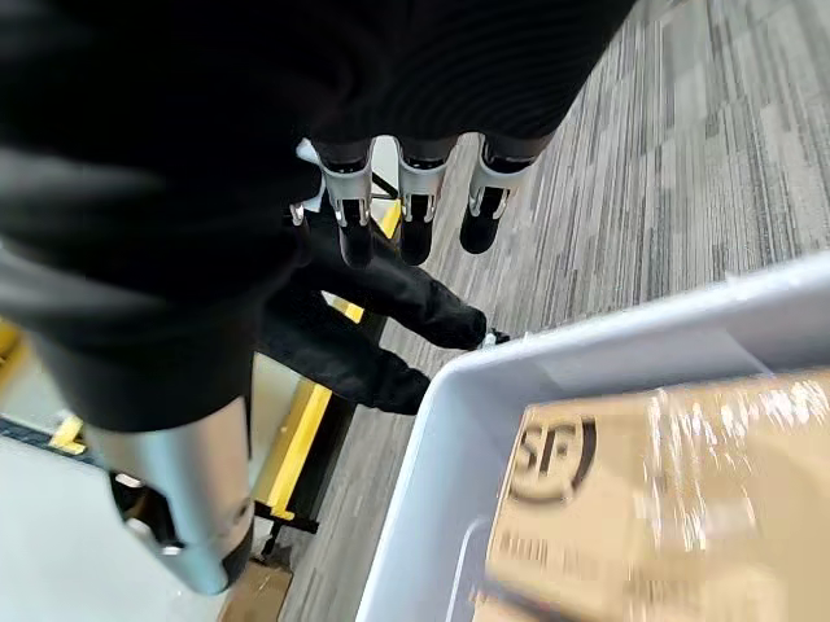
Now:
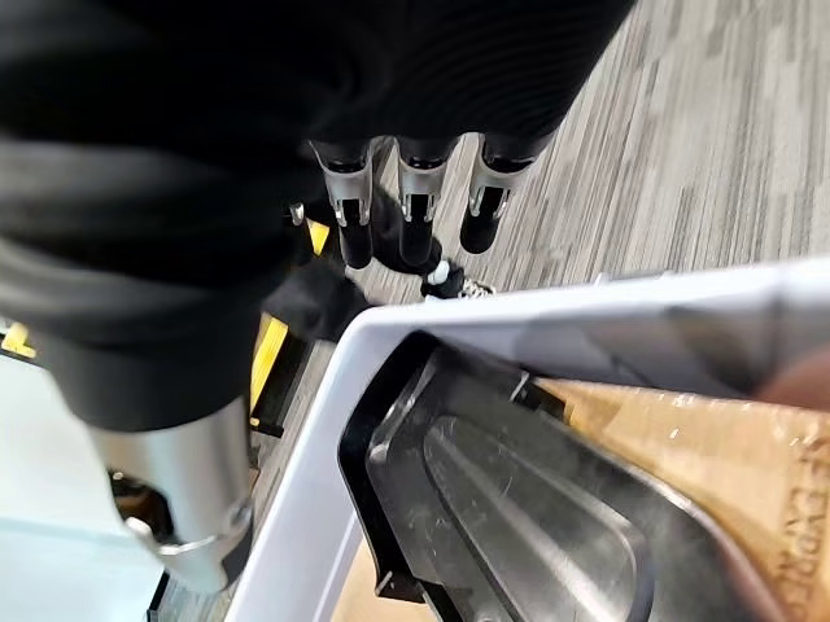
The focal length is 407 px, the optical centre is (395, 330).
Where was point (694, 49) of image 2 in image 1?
[693, 133]
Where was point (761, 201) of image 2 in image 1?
[794, 248]
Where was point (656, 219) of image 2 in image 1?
[691, 276]
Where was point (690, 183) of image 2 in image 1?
[718, 240]
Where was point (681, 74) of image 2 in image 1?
[685, 153]
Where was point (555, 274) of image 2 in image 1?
hidden
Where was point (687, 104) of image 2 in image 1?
[697, 176]
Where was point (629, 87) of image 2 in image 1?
[637, 170]
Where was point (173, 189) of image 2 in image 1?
on the gripper
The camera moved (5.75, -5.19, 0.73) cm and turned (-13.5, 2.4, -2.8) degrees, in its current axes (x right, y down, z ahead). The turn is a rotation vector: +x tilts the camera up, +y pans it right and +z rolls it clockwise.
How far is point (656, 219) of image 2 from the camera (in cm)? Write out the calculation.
Same point in image 1: (691, 276)
Lens distortion: small
Without the rotation = (691, 276) rotated by (13.5, -2.4, 2.8) degrees = (686, 192)
Shift in x = 686 - 656 = 30 px
Pixels from centre = 686 - 395 = 291 px
Depth = (focal length × move right - pixels from centre × move ahead) / shift = (407 × 5.75 - 291 × 0.73) / 30 = (2340.25 - 212.43) / 30 = 2127.82 / 30 = 70.9 cm
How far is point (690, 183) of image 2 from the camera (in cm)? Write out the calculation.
Same point in image 1: (718, 240)
Lens distortion: small
Without the rotation = (718, 240) rotated by (13.5, -2.4, 2.8) degrees = (721, 154)
Shift in x = 721 - 690 = 31 px
Pixels from centre = 721 - 395 = 326 px
Depth = (focal length × move right - pixels from centre × move ahead) / shift = (407 × 5.75 - 326 × 0.73) / 31 = (2340.25 - 237.98) / 31 = 2102.27 / 31 = 67.8 cm
